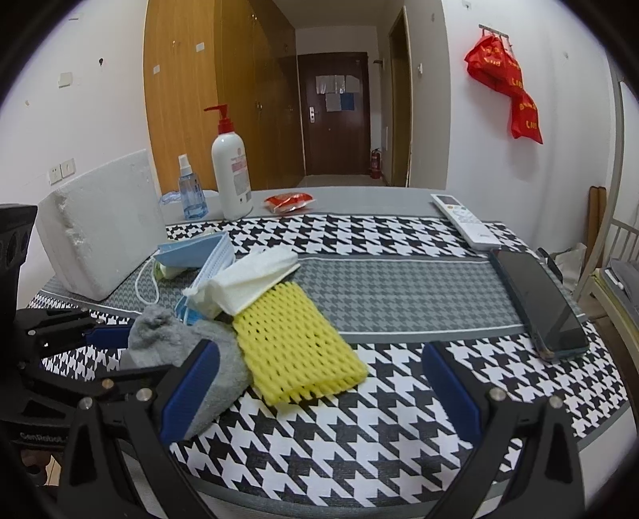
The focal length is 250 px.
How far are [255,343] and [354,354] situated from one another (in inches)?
2.53

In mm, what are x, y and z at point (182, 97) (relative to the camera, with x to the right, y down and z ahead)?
(-853, -1085, 1049)

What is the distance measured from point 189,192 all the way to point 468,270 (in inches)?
18.35

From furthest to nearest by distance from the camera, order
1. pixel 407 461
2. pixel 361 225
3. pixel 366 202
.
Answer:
pixel 366 202, pixel 361 225, pixel 407 461

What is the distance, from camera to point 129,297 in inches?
9.24

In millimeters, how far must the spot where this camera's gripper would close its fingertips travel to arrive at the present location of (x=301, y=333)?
37

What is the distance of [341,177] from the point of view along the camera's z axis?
140.04 inches

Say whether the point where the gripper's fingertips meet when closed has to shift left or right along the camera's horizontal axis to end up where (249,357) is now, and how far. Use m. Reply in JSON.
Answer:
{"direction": "left", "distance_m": 0.045}

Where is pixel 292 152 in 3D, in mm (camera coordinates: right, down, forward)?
(-354, -1560, 2928)

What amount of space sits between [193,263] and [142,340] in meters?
0.129

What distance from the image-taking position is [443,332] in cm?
17.5

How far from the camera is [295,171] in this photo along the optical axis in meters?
3.087

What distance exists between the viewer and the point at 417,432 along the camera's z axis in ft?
0.373

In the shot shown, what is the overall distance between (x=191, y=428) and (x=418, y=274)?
0.238 m

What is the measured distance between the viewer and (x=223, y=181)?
349 mm

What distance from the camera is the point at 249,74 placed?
54.24 inches

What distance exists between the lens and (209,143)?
1242mm

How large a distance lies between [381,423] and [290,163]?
310.4cm

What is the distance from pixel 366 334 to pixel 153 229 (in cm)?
34.7

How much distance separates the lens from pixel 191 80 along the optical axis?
0.986m

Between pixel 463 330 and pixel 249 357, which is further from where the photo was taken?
pixel 463 330

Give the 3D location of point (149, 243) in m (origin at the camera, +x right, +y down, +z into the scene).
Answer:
(-0.264, -0.044, 0.312)

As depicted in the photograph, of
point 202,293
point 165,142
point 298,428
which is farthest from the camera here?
point 165,142

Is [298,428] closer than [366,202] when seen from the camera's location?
Yes

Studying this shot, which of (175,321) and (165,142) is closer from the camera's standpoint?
(175,321)

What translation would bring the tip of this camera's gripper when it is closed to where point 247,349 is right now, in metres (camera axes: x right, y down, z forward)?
(-0.047, 0.013, 0.018)

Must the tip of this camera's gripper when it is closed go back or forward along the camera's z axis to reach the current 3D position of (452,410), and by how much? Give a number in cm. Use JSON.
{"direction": "back", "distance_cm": 5.8}
